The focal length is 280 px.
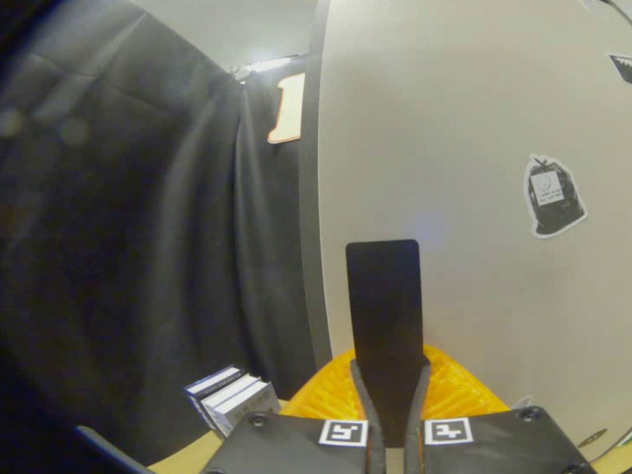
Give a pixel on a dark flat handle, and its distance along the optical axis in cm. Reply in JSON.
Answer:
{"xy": [384, 314], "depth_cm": 11.5}

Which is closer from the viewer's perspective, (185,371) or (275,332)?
(185,371)

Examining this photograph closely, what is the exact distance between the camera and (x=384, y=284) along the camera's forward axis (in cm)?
11.6

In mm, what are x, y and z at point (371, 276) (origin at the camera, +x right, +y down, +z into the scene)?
(23, 19, 118)

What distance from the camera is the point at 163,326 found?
0.57 metres

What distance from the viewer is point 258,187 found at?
83.2 cm

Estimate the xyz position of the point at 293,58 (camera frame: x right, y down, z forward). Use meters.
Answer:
(-0.150, -0.804, 0.927)

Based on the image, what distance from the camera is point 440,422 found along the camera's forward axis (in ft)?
0.20

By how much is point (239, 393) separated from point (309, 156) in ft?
1.42

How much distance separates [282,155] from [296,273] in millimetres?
401

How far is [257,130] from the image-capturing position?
88.5 cm

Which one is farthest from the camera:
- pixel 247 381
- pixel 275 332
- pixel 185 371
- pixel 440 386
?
pixel 275 332

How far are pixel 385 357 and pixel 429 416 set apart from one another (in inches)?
1.64

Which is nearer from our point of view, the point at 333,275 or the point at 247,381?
the point at 333,275

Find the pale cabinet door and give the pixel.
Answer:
(492,124)

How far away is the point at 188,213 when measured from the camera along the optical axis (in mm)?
713

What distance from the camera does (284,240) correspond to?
77.8cm

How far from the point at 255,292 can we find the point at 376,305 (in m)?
0.70

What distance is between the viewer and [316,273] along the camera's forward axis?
0.17 meters
